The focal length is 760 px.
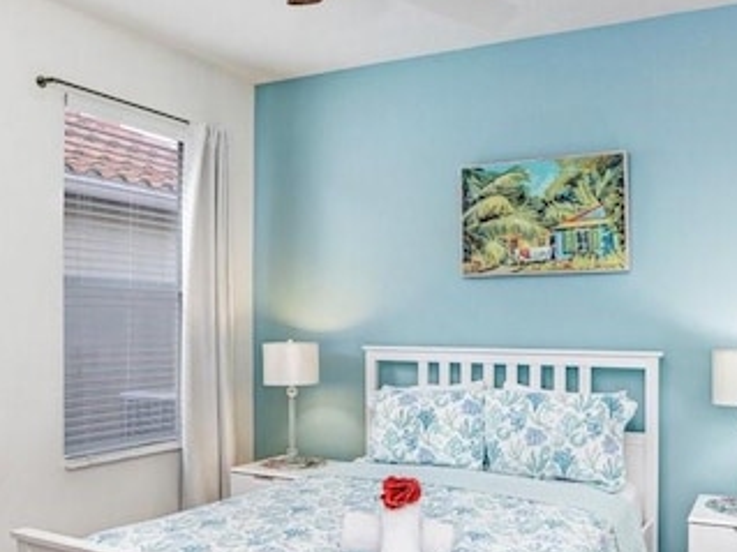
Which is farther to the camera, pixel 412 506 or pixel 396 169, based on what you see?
pixel 396 169

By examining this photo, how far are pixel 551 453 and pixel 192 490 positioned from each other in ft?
6.57

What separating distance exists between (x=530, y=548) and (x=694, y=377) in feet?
4.80

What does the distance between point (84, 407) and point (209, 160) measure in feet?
4.85

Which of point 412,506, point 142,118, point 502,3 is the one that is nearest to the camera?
point 412,506

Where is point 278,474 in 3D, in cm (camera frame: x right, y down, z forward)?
(-45, 102, 396)

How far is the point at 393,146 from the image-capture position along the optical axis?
435 cm

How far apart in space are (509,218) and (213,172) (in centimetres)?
169

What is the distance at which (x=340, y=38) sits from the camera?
4.05 metres

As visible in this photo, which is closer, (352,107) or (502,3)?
(502,3)

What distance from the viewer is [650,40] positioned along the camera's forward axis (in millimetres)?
3563

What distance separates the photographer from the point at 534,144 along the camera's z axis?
153 inches

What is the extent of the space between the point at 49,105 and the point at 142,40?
0.67 metres

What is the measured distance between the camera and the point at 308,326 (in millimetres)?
4615

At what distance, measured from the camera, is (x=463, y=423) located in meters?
3.52

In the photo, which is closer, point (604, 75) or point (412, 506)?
point (412, 506)

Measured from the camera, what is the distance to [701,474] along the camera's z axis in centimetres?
329

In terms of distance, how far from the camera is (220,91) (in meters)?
4.65

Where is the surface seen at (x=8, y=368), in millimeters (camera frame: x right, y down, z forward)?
(-1538, 410, 3534)

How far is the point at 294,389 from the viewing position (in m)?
4.47

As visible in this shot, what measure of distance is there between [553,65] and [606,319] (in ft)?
4.31

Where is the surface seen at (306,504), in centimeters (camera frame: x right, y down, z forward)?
(-24, 90, 302)

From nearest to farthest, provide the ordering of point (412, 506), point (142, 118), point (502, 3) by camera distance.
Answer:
point (412, 506) < point (502, 3) < point (142, 118)
